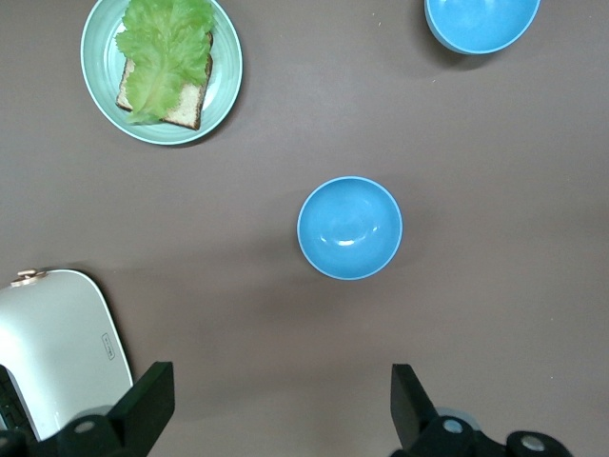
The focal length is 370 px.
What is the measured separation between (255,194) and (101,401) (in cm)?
33.2

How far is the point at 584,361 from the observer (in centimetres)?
56.8

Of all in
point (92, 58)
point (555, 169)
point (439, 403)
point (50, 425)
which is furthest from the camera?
point (439, 403)

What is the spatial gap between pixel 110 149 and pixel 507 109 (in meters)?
0.54

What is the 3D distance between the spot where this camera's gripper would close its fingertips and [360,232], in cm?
36.2

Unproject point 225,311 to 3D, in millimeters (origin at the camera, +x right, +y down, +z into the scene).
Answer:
(-120, 116, 542)

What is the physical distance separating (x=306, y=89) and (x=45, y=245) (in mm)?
426

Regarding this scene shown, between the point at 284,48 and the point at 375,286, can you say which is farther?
the point at 375,286

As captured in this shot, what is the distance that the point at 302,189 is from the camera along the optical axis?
0.51 metres

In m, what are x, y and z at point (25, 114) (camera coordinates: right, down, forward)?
(-0.373, -0.156, 0.483)

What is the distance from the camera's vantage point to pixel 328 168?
50.3 centimetres

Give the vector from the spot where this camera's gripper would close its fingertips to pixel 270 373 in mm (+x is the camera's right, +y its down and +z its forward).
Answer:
(-46, 154, 399)

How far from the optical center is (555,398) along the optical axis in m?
0.58

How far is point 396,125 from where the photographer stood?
49.4cm

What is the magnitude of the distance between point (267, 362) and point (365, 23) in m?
0.49

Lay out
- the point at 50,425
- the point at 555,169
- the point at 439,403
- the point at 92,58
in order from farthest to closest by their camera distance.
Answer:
the point at 439,403
the point at 555,169
the point at 92,58
the point at 50,425

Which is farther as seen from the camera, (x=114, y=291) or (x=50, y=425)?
(x=114, y=291)

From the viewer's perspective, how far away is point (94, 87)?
1.510ft

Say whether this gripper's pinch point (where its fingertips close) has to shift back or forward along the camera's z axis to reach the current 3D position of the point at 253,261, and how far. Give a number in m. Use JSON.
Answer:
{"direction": "forward", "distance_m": 0.363}

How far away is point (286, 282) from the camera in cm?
53.5

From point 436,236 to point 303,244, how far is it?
7.58 inches

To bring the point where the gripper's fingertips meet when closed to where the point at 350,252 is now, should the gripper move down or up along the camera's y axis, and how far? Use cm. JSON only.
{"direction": "up", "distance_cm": 3.4}

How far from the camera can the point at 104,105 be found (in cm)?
46.5

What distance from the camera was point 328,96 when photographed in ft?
1.59

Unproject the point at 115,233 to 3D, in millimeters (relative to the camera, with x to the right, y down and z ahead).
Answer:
(-270, 2, 516)

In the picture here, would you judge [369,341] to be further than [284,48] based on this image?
Yes

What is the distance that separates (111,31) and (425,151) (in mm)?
434
